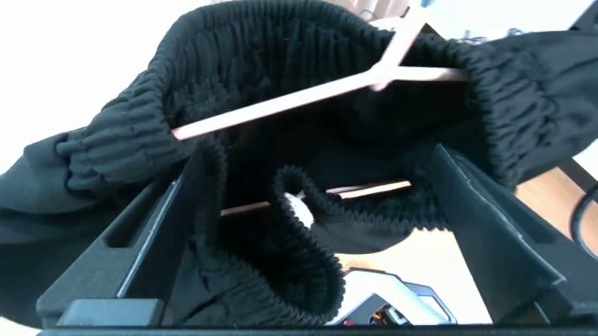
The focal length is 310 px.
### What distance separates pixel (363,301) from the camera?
About 95.1 centimetres.

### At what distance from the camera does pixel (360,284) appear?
About 96.6 centimetres.

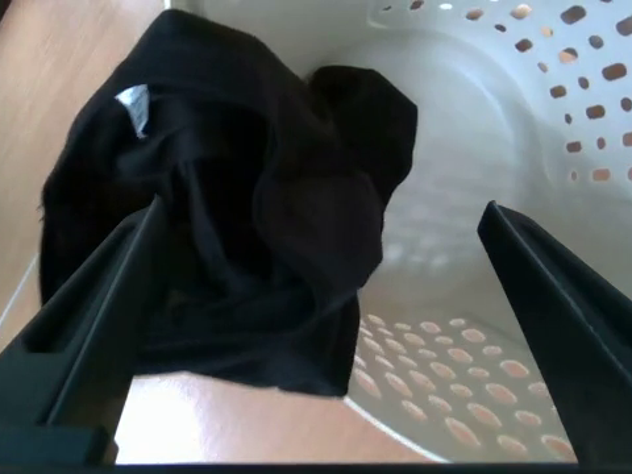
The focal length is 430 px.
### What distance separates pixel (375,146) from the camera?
About 47.0 centimetres.

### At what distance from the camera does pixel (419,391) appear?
About 29.7 centimetres.

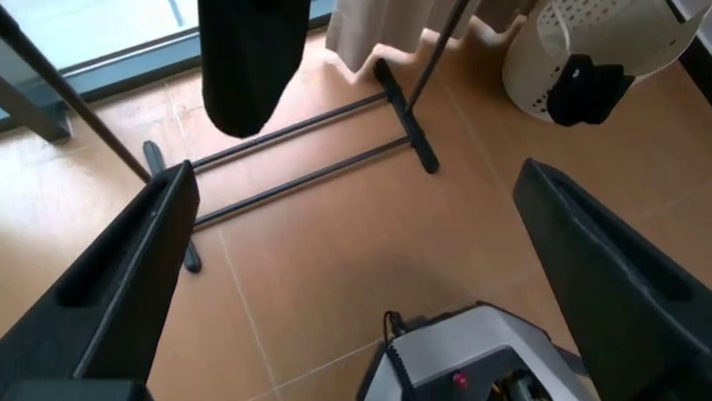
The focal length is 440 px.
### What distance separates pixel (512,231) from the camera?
About 131.5 centimetres.

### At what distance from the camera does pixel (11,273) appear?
About 108.0 centimetres.

